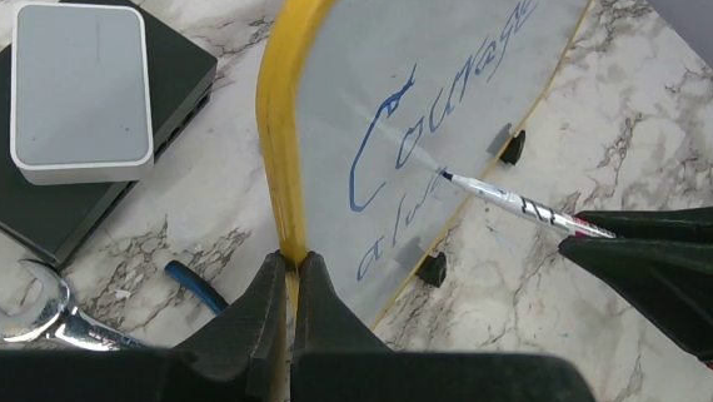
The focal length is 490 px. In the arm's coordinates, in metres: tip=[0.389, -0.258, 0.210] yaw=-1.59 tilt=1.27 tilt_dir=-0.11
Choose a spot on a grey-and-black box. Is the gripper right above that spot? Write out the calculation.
Grey-and-black box: pixel (78, 99)
Where the gripper would land: (297, 266)
Error right in the picture ≈ -0.097 m
Error up in the picture ≈ 0.115 m
Picture right, in the arm's axes = (cos(yaw), sin(yaw)) = (cos(-1.59), sin(-1.59)) = (-0.019, -1.000)
Picture up, in the arm's axes = (-sin(yaw), cos(yaw)) = (1.000, -0.019)
Move = error right * picture right + error up * picture up = -0.097 * (-0.019, -1.000) + 0.115 * (1.000, -0.019) = (0.117, 0.095) m
Target = tip + move = (0.389, -0.258) + (0.117, 0.095) = (0.506, -0.163) m
Distance to move = sqrt(0.117^2 + 0.095^2) = 0.151 m
Lined up (within 0.02 m)? 0.151 >= 0.02, so no
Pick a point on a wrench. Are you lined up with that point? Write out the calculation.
Wrench: pixel (41, 316)
Where the gripper would land: (297, 266)
Error right in the picture ≈ -0.110 m
Error up in the picture ≈ 0.008 m, ignoring height (the point only appears below the landing spot because of the viewpoint)
Picture right, in the arm's axes = (cos(yaw), sin(yaw)) = (cos(-1.59), sin(-1.59)) = (-0.019, -1.000)
Picture up, in the arm's axes = (-sin(yaw), cos(yaw)) = (1.000, -0.019)
Move = error right * picture right + error up * picture up = -0.110 * (-0.019, -1.000) + 0.008 * (1.000, -0.019) = (0.010, 0.110) m
Target = tip + move = (0.389, -0.258) + (0.010, 0.110) = (0.399, -0.148) m
Distance to move = sqrt(0.010^2 + 0.110^2) = 0.110 m
Lined up (within 0.02 m)? 0.110 >= 0.02, so no
